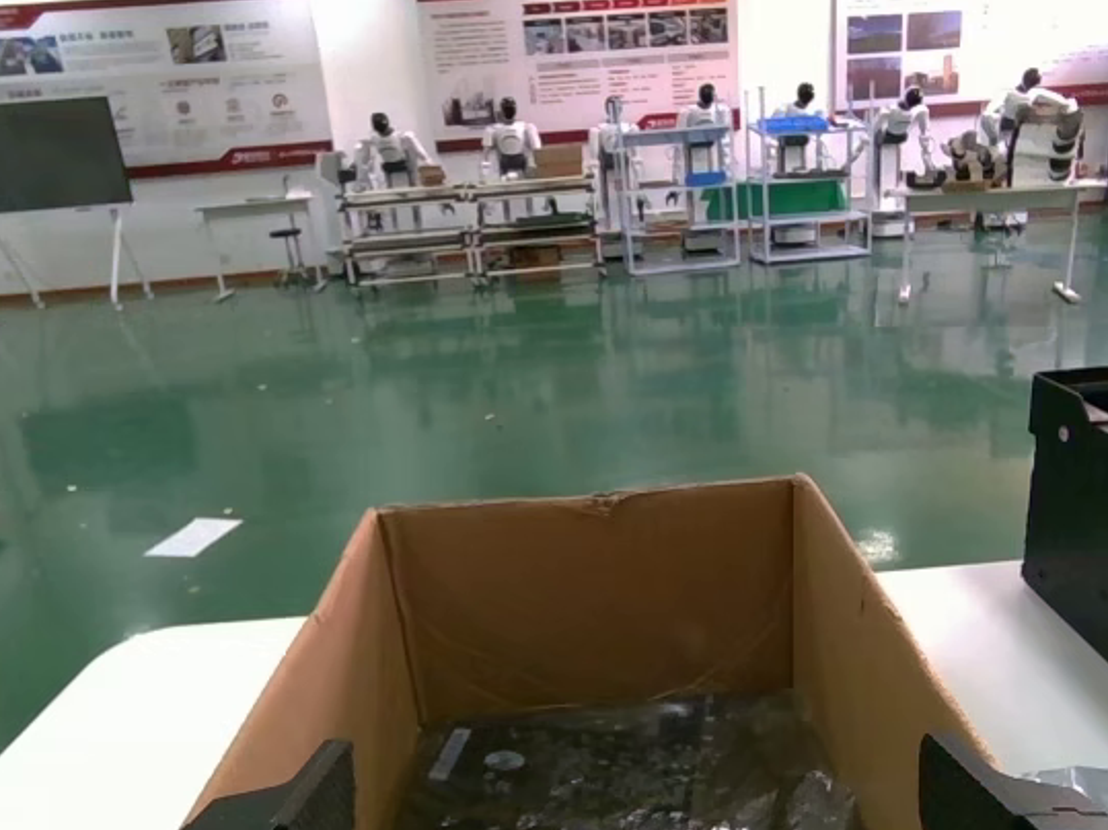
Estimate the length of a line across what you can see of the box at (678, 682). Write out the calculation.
True span ≈ 25.1 cm
Opposite edges: (276, 672), (945, 690)
Span in pixels = √((945 - 276)² + (690 - 672)²) = 669 px
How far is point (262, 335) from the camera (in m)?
5.399
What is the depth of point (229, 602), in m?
2.386
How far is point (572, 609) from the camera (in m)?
0.463
